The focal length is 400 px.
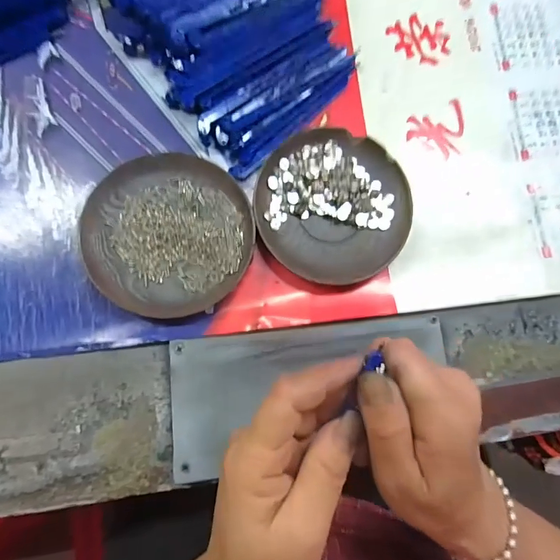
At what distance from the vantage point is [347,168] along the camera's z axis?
11.98 inches

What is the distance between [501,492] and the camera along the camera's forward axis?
0.248m

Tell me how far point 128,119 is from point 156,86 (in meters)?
0.034

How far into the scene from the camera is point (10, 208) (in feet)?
0.950

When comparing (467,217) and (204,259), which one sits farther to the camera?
(467,217)

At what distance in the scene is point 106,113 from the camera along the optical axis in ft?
1.004

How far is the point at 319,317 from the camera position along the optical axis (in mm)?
291

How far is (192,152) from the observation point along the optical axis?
0.310m

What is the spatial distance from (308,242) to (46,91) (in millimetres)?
230

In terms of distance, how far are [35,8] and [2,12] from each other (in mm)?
24

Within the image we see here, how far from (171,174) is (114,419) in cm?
17.7

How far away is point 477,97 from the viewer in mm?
332

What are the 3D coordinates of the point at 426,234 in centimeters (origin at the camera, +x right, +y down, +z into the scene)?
(11.5, -3.5, 31.5)

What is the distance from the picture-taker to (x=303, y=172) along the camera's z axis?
0.299 meters

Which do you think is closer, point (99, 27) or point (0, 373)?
point (0, 373)

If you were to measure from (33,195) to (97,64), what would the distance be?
0.115 meters

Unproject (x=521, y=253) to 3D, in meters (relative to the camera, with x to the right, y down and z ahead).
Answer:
(0.191, -0.021, 0.318)

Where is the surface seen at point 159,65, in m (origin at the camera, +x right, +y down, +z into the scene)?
(-0.092, -0.164, 0.308)

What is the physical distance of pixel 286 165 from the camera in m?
0.299

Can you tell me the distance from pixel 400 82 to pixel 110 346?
0.305 meters

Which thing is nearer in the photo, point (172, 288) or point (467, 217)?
point (172, 288)
